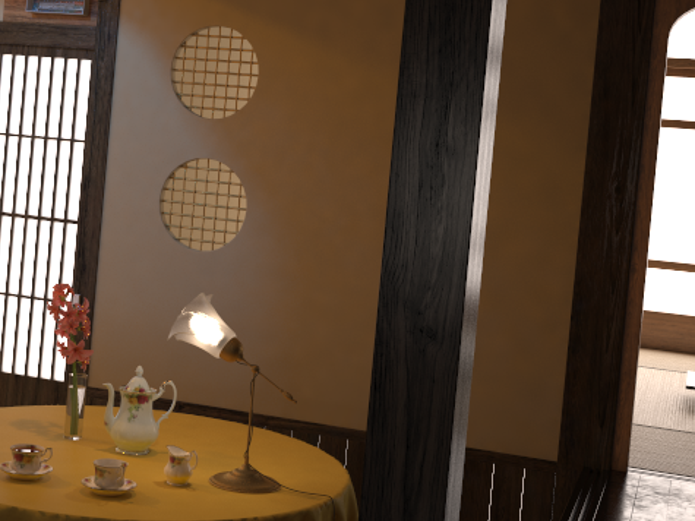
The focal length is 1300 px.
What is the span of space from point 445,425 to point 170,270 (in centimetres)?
437

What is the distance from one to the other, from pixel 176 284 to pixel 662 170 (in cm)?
861

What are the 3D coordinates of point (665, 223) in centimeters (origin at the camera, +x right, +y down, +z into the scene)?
(320, -39, 1342)

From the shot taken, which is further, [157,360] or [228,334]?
[228,334]

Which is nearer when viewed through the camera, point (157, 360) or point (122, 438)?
point (122, 438)

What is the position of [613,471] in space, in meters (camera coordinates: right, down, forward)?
(1.06, 0.84, 5.37)

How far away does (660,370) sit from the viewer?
8396mm

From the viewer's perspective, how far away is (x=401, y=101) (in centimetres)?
157

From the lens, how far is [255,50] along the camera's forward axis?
18.7ft

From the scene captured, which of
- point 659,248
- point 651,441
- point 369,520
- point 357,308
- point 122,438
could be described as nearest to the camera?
point 369,520

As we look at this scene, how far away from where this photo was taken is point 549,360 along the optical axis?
5439mm

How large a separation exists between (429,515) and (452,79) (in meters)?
0.52

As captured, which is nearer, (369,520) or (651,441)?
(369,520)

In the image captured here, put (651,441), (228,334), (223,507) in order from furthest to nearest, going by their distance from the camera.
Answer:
1. (228,334)
2. (651,441)
3. (223,507)

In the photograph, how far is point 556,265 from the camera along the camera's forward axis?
17.8ft

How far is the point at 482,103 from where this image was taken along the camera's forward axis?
61.0 inches

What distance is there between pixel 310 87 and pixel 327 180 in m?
0.42

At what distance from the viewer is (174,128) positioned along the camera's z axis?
19.1 feet

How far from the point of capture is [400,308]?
1.59m

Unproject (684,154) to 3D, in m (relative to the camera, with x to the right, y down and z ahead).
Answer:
(3.39, -1.08, 13.38)

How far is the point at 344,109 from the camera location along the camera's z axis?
18.4ft

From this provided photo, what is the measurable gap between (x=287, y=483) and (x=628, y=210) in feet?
7.50

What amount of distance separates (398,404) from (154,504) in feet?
5.96
